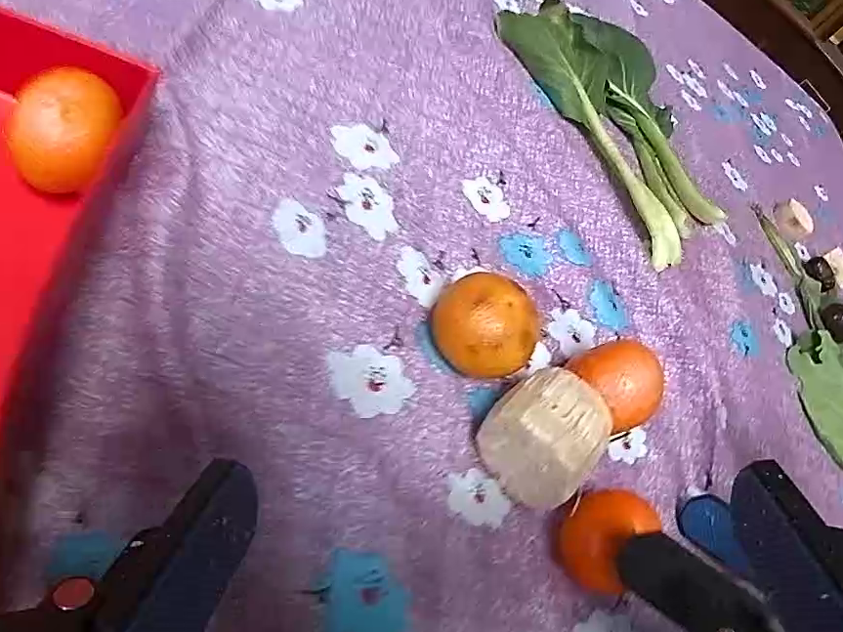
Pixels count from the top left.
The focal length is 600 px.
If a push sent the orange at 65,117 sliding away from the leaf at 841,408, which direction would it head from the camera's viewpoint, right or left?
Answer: left
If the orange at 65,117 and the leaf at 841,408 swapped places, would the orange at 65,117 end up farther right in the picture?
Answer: yes
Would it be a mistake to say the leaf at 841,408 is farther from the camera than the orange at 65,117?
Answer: no
